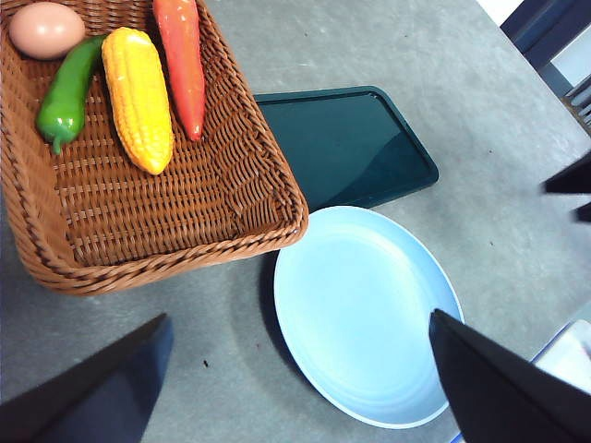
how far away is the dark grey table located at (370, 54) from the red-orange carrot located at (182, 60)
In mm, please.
355 millimeters

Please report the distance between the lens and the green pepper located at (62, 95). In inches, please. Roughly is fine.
13 inches

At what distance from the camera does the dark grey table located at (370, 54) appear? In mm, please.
642 millimeters

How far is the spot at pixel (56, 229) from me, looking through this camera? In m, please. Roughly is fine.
0.28 meters

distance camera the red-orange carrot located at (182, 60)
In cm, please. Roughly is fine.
38 centimeters

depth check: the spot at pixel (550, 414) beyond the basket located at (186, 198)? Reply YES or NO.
NO

